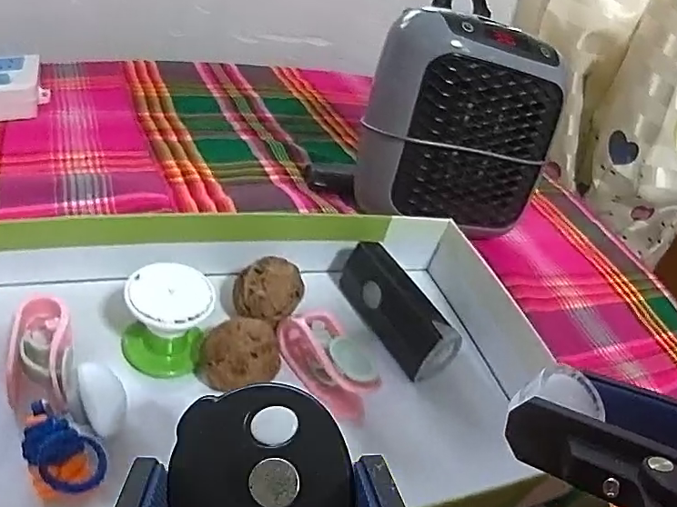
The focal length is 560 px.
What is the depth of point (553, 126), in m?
0.28
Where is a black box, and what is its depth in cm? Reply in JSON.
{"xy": [395, 313], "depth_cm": 23.9}
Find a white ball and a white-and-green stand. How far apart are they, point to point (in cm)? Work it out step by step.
White ball: pixel (101, 394), depth ≈ 17.9 cm
White-and-green stand: pixel (167, 313), depth ≈ 19.6 cm
Gap in the image plane ≈ 3.4 cm
Depth gap = 19.6 − 17.9 = 1.7 cm
Straight-line distance = √(gap in the image plane² + depth gap²) = √(3.4² + 1.7²) = 3.8 cm
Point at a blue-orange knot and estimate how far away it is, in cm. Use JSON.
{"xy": [63, 462], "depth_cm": 16.6}
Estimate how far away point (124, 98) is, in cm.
39.8
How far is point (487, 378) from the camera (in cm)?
24.8
